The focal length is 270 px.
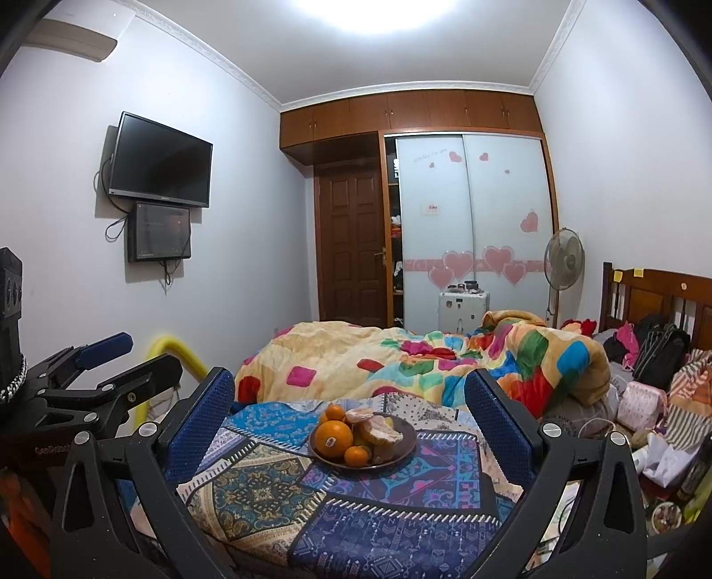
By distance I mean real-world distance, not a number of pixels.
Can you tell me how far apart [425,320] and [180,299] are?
1.872m

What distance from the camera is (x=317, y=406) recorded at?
2.383 ft

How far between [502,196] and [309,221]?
6.948ft

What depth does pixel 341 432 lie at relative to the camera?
40.1 centimetres

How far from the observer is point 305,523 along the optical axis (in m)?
0.264

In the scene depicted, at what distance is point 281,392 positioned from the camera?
33.15 inches

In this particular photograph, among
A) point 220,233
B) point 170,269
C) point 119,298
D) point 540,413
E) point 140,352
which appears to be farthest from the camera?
point 220,233

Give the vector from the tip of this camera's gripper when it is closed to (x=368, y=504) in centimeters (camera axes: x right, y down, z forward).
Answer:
(2.8, 25.4, 17.2)

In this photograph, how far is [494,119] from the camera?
183.4 centimetres

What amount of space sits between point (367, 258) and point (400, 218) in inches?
30.39

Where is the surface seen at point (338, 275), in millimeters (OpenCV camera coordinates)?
(-103, -224, 3101)

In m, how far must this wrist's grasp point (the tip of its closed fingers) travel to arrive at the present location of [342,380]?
0.732

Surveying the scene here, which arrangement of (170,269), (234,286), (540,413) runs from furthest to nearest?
(234,286)
(170,269)
(540,413)

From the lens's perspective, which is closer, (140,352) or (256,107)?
(140,352)

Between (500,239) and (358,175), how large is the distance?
170.2cm

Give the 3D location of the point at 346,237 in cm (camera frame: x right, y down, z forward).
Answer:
(-1.3, -64.1, 301.9)

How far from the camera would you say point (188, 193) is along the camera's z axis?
1315 mm

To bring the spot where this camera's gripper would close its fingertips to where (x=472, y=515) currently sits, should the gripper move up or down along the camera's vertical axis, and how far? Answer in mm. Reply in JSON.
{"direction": "down", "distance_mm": 255}

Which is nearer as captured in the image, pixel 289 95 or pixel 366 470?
pixel 366 470

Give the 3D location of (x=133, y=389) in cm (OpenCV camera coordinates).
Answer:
(-10.2, 4.4, 9.5)

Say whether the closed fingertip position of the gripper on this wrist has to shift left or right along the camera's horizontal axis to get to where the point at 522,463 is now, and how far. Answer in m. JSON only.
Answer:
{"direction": "right", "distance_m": 0.053}

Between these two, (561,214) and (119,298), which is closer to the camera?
(119,298)

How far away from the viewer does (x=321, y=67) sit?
1724 millimetres

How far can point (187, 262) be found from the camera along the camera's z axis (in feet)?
4.730

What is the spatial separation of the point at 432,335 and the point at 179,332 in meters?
1.396

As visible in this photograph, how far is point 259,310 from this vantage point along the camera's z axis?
2.212 meters

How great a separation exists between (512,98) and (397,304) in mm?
2321
